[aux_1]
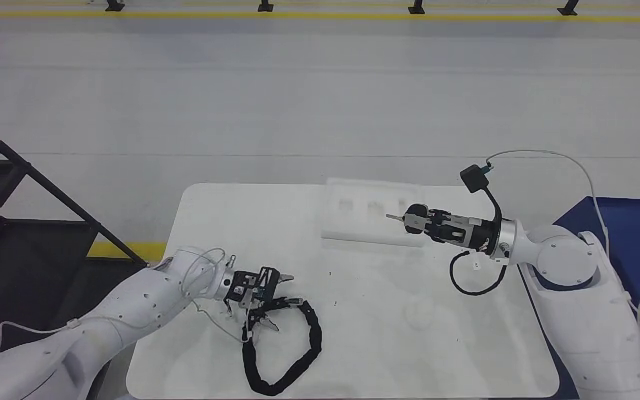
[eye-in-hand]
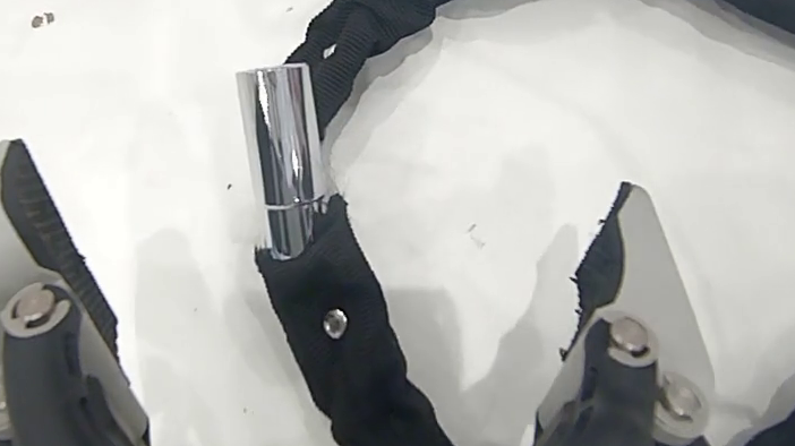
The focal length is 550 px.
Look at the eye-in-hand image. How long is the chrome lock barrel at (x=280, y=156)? approximately 4 cm
